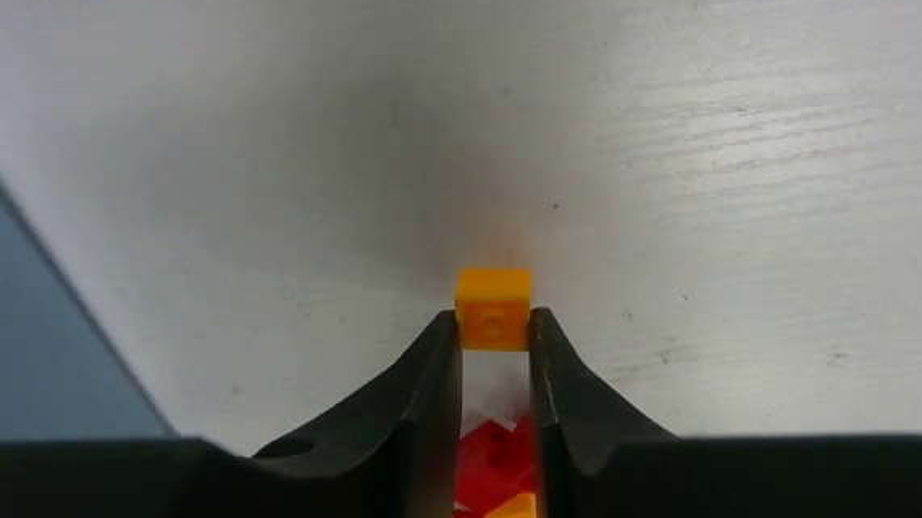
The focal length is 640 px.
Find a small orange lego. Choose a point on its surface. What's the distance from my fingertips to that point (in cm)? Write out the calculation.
Where the fingertips would meet: pixel (497, 322), depth ≈ 14.9 cm
Small orange lego: pixel (493, 299), depth ≈ 13.6 cm
Forward = object depth - fingertip depth = 13.6 - 14.9 = -1.3 cm
Right of the fingertips ≈ 0.0 cm
Down from the fingertips ≈ -0.7 cm
Straight-line distance = sqrt(forward^2 + right^2 + down^2) = sqrt((-1.3)^2 + 0.0^2 + (-0.7)^2) = 1.5 cm
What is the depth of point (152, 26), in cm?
12.0
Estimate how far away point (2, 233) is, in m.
0.14
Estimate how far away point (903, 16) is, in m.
0.12
